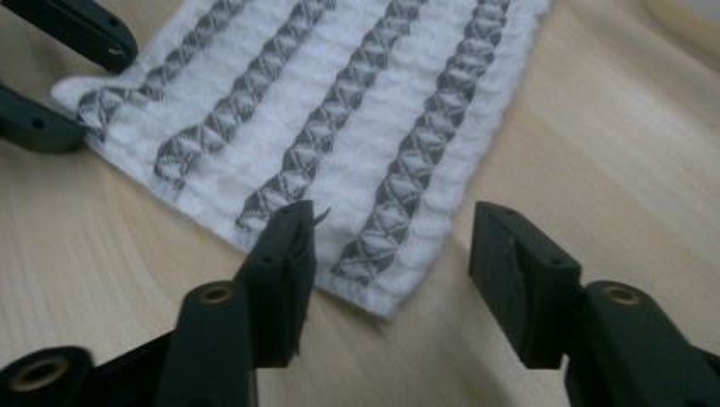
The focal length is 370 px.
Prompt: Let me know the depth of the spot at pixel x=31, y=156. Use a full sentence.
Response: The camera is separated from the spot at pixel x=31, y=156 by 0.132 m.

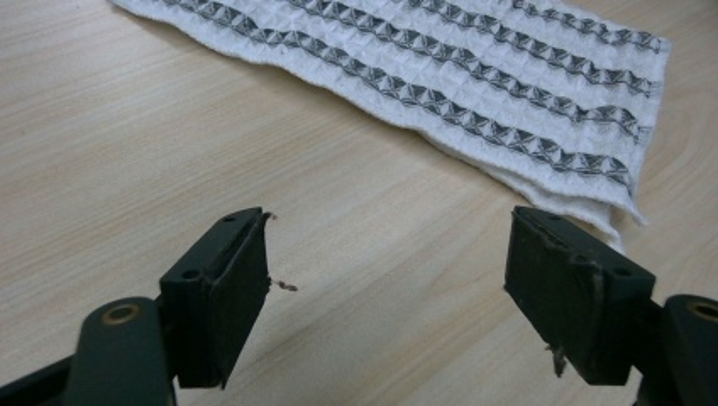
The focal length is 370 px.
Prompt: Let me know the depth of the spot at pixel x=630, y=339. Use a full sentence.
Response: The camera is separated from the spot at pixel x=630, y=339 by 0.065 m.

